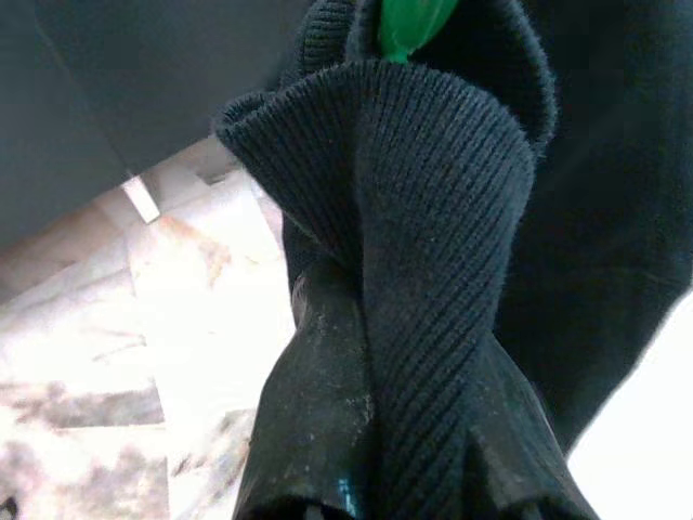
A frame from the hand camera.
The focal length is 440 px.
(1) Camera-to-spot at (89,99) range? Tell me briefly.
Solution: Roughly 64 centimetres.
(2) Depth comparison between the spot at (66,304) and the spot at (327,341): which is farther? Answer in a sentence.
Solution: The spot at (66,304) is farther.
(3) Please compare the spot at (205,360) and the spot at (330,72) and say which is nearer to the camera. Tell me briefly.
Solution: The spot at (330,72), it seems.
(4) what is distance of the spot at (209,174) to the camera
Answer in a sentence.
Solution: It's 109 centimetres away.
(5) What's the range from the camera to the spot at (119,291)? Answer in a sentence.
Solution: I'd estimate 91 centimetres.
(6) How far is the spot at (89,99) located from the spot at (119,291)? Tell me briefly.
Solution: Straight line: 42 centimetres.
